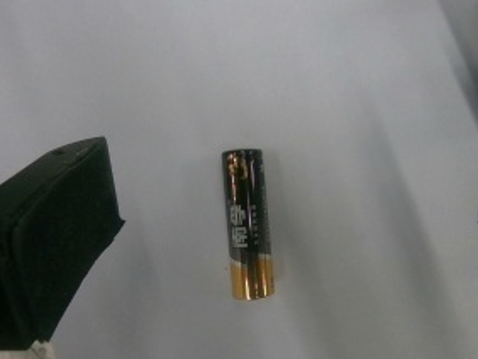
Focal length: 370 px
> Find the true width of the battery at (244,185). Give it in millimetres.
13 millimetres
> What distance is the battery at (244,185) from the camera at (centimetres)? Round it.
12 centimetres
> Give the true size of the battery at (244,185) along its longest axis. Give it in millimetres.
49 millimetres
